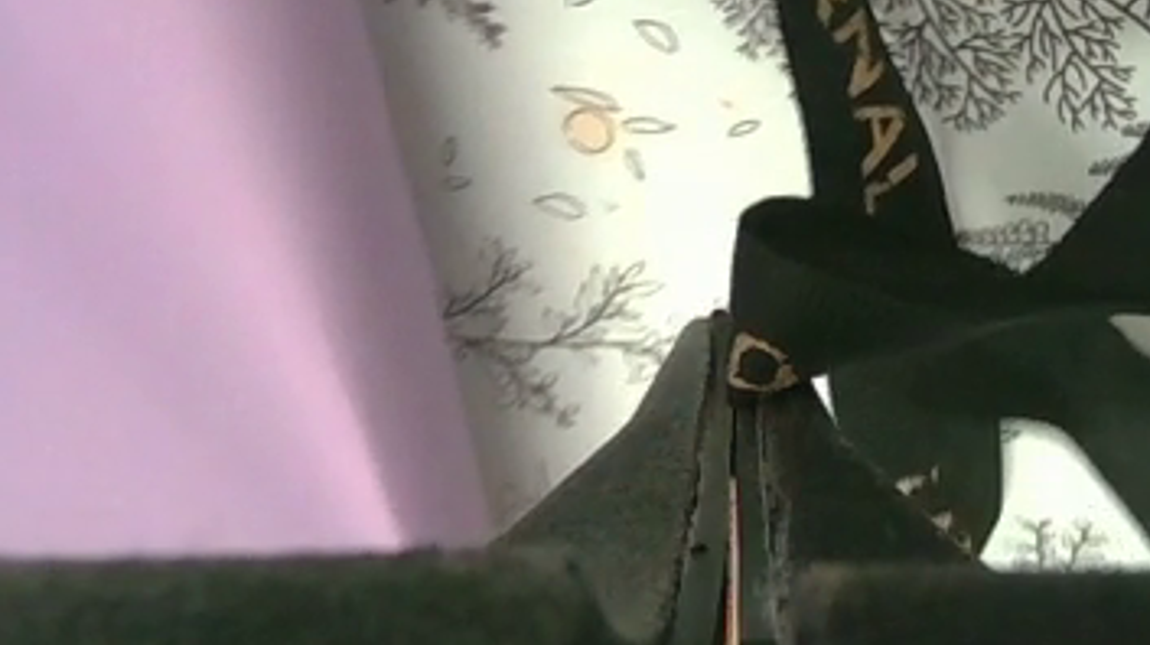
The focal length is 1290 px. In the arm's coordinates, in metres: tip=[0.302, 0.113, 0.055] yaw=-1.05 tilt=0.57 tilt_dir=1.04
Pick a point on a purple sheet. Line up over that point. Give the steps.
Purple sheet: at (73, 285)
Going straight down, the gripper lands at: (815, 246)
Gap right in the image: about -0.147 m
Gap up in the image: about -0.032 m
Image right, in the arm's axes = (cos(yaw), sin(yaw)) = (cos(-1.05), sin(-1.05)) = (0.498, -0.867)
Image up, in the arm's axes = (-sin(yaw), cos(yaw)) = (0.867, 0.498)
Move = gap right * image right + gap up * image up = -0.147 * (0.498, -0.867) + (-0.032) * (0.867, 0.498) = (-0.101, 0.112) m
Target = tip + move = (0.302, 0.113) + (-0.101, 0.112) = (0.201, 0.225) m
Length of the move = sqrt((-0.101)^2 + 0.112^2) = 0.151 m
Lined up already (within 0.02 m)? 0.151 >= 0.02, so no
